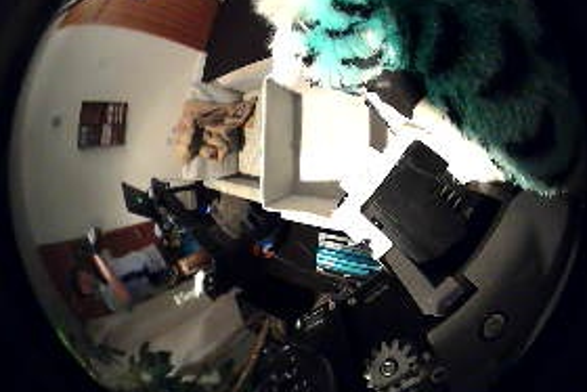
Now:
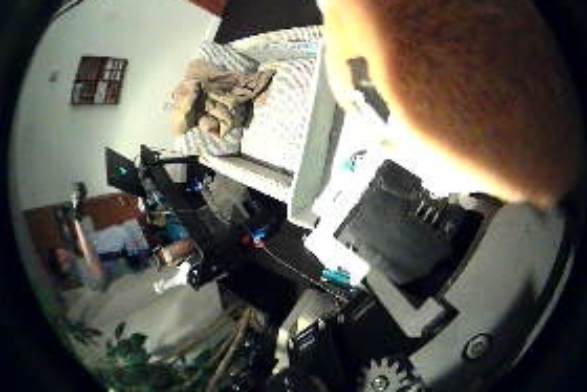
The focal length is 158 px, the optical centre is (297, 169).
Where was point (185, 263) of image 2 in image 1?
[200, 271]
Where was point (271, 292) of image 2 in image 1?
[289, 303]
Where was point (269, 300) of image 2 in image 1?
[287, 310]
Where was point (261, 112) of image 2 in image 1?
[251, 135]
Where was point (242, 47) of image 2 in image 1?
[226, 81]
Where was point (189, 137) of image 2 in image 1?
[193, 165]
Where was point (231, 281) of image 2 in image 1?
[248, 293]
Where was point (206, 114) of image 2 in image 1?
[205, 143]
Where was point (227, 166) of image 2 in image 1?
[229, 186]
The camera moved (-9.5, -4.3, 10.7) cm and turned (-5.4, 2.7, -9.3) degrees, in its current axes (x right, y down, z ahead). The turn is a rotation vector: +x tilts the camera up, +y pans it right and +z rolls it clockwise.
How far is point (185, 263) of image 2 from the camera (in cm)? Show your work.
In image 1: (200, 271)
Lens distortion: too large to triangulate
Depth by eye ≈ 52.3 cm
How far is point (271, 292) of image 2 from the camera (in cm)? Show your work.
In image 1: (289, 303)
Lens distortion: too large to triangulate
Depth by eye ≈ 117.0 cm
